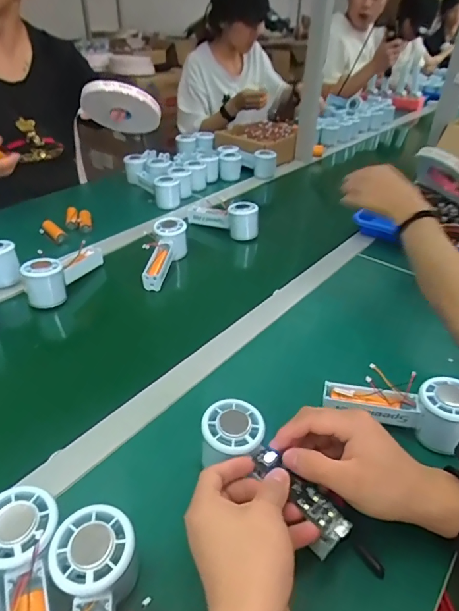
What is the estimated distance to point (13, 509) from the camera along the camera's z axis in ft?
1.032

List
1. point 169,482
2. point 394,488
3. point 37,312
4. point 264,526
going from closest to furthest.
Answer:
point 264,526 < point 394,488 < point 169,482 < point 37,312

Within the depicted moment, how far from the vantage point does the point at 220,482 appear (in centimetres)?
34.2

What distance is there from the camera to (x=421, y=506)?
326mm

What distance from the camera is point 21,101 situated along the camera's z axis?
3.343 feet

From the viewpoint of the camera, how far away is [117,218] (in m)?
1.072

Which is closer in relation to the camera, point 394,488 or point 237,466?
point 394,488

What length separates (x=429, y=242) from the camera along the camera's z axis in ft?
1.726

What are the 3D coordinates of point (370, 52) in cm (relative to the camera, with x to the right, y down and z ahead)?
(58.3, -104.5, 174.3)

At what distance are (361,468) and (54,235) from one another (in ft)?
2.199

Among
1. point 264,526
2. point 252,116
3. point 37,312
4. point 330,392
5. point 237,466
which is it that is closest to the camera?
point 264,526

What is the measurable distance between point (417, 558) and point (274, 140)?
100.3 cm

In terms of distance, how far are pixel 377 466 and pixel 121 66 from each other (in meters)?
1.872

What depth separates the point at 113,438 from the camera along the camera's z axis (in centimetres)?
46.6

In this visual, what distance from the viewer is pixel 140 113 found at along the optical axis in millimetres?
871

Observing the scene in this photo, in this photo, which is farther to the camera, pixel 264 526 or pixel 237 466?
pixel 237 466

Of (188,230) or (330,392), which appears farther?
(188,230)

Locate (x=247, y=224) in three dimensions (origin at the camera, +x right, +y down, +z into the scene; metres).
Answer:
(0.034, -0.153, 0.801)

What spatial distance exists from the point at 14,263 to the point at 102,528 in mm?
486

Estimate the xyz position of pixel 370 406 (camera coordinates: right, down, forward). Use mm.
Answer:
(150, 107, 447)

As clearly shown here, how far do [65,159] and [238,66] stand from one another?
2.378 ft

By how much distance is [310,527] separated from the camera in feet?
1.066

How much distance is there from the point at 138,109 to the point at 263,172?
0.377 metres
